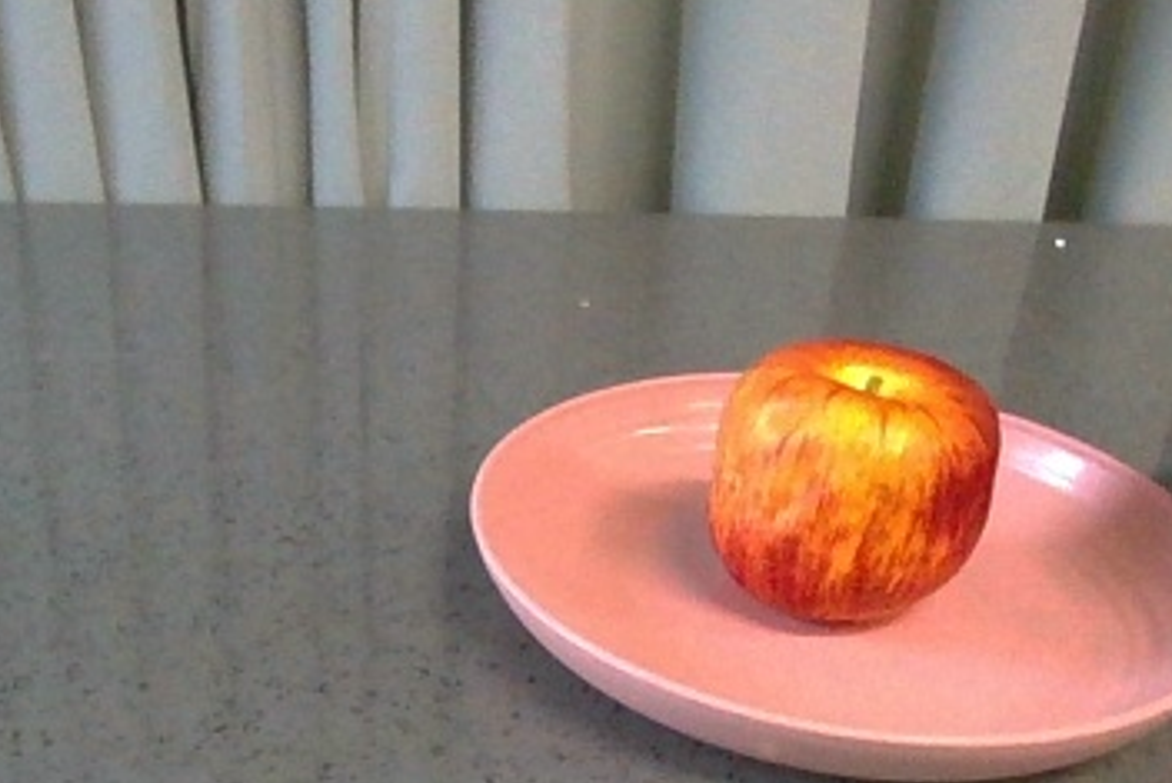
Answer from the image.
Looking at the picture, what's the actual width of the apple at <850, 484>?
67 mm
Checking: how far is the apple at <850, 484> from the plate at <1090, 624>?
90 mm
